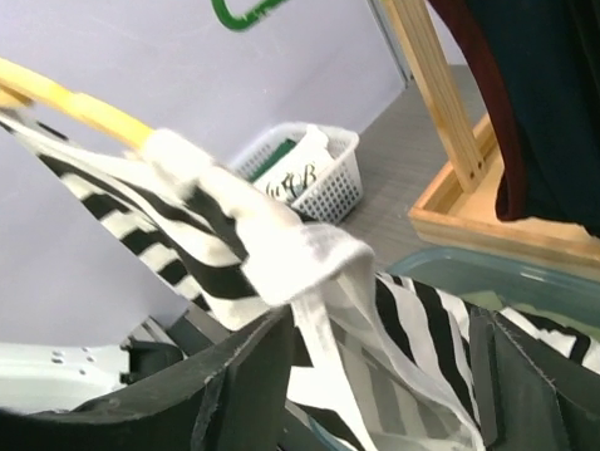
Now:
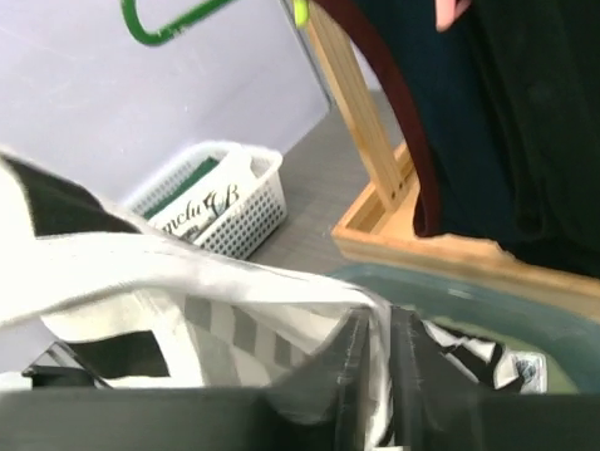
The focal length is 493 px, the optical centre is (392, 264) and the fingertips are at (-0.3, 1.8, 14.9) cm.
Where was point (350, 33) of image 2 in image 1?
[436, 6]
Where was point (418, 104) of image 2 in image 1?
[505, 79]
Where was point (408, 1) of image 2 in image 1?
out of view
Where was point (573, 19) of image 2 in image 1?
out of view
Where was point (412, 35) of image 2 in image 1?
[502, 1]
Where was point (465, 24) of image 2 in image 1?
out of view
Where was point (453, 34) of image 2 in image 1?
out of view
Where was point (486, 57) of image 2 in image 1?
[586, 19]
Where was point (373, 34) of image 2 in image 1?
[460, 4]
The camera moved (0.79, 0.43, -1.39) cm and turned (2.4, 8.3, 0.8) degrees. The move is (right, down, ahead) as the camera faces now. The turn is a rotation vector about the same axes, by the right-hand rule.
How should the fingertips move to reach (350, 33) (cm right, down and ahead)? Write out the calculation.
Same point in image 1: (436, 6)
Lens distortion: small
Without the rotation = (436, 6) rotated by (-2.4, -8.3, -0.8) degrees = (361, 32)
Shift in x = 361 - 350 = 11 px
Pixels from centre = 361 - 392 = -31 px
Depth = (focal length * move right - pixels from centre * move ahead) / shift = (493 * 0.79 - (-31) * (-1.39)) / 11 = (389.47 - 43.09) / 11 = 346.38 / 11 = 31.5 cm
Right of the camera = (x - centre x) * depth / focal length = (350 - 392) * 31.5 / 493 = -2.7 cm
Down from the camera = (y - centre y) * depth / focal length = (33 - 264) * 31.5 / 493 = -14.8 cm
Offset = (right, down, depth) - fingertips = (-2.7, -14.8, 31.5) - (-0.3, 1.8, 14.9) = (-2.4, -16.6, 16.6) cm
Between the fingers? no
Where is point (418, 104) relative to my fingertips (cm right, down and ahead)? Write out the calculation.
Same point in image 1: (505, 79)
Lens distortion: small, but the shift is too small to rely on once the turn is undone
Depth by eye ≈ 36.8 cm
Right of the camera = (x - centre x) * depth / focal length = (418 - 392) * 36.8 / 493 = 1.9 cm
Down from the camera = (y - centre y) * depth / focal length = (104 - 264) * 36.8 / 493 = -11.9 cm
Offset = (right, down, depth) - fingertips = (1.9, -11.9, 36.8) - (-0.3, 1.8, 14.9) = (2.2, -13.7, 21.9) cm
Between the fingers? no
